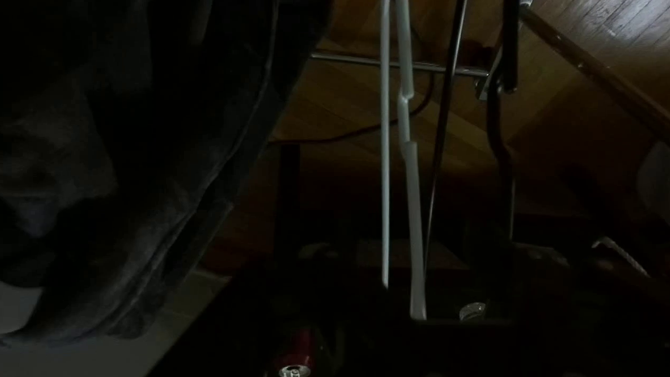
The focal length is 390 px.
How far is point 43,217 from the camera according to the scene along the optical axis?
22.7 centimetres

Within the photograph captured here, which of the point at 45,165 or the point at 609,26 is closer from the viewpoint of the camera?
the point at 45,165

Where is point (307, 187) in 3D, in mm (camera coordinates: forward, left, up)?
(1098, 79, 3)

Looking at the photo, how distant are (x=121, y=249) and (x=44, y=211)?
4.7 centimetres

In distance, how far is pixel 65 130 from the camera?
8.33 inches

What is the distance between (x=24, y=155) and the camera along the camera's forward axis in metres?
0.19

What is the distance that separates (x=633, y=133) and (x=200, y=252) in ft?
3.88

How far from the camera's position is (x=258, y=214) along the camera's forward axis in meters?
1.17

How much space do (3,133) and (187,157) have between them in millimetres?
155

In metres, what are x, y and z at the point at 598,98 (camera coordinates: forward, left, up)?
(0.987, -0.669, 0.228)

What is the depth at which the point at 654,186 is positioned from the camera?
109.8 cm

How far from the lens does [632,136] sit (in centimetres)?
106.8

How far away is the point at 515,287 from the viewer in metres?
0.11

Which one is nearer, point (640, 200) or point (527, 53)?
point (527, 53)

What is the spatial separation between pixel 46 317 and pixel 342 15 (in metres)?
0.78

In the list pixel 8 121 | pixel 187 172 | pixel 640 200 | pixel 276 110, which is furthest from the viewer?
pixel 640 200

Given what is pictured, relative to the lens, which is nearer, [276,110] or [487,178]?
[276,110]

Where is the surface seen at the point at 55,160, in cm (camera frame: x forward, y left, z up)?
(21.4, 15.3, 1.5)

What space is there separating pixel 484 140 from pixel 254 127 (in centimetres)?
72.8

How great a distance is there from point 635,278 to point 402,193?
1024 mm

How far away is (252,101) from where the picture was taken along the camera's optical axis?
0.45m

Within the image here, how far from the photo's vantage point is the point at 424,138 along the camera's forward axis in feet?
3.35

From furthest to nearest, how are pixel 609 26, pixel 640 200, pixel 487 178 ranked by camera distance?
pixel 640 200, pixel 487 178, pixel 609 26
